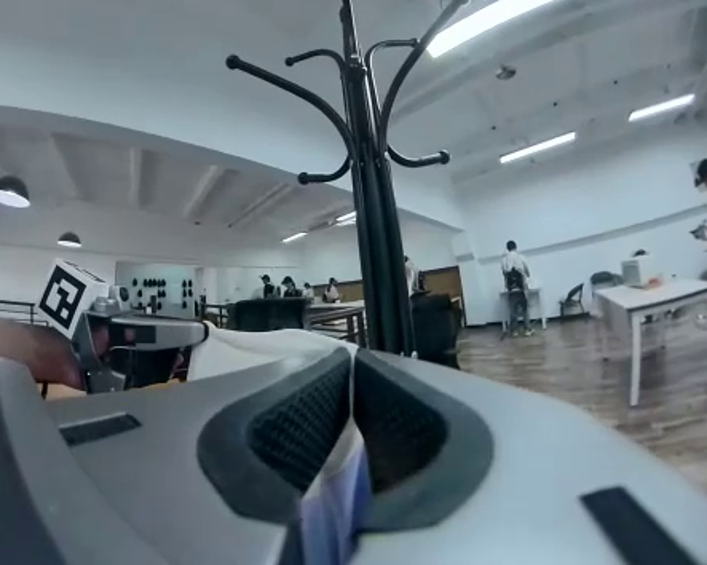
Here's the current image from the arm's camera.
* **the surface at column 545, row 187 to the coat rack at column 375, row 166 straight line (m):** 5.13
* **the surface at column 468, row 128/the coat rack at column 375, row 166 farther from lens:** surface at column 468, row 128
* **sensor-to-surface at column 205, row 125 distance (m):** 1.27
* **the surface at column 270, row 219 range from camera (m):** 5.68
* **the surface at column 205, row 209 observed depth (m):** 5.09
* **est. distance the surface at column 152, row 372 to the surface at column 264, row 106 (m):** 2.15
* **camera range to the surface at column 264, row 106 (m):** 1.61
